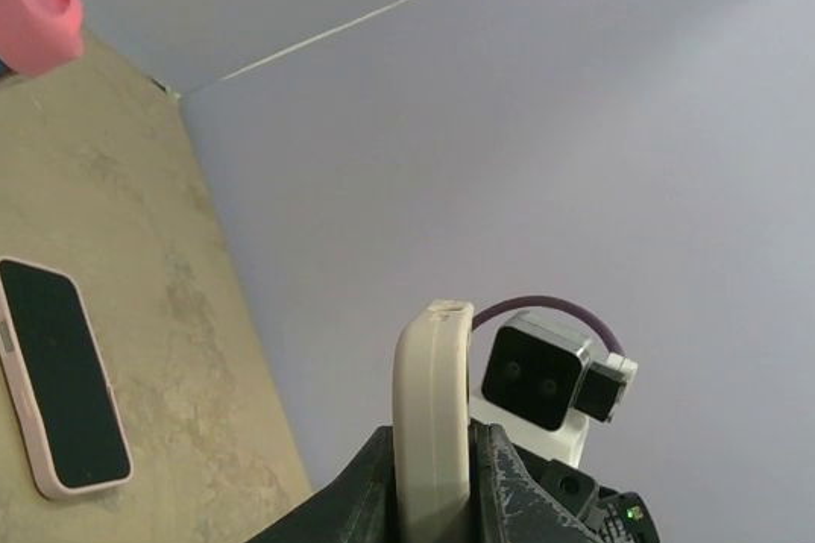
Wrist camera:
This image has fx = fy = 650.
So how long's the phone near (55, 373)? [inches] Use a full sentence.
At full length, the phone near (55, 373) measures close to 5.9 inches.
What's the depth of the pink case near (50, 487) in this frame? [inches] Use a full sentence.
From the viewpoint of this photo, the pink case near (50, 487) is 14.1 inches away.
Estimate the distance that separates the phone near (55, 373) and the pink case near (50, 487). [inches] Use a full sentence.
The vector from the phone near (55, 373) to the pink case near (50, 487) has a length of 2.8 inches.
What's the camera depth reading for the phone near (55, 373)? [inches] Use a full sentence.
The camera's distance to the phone near (55, 373) comes out to 15.4 inches.
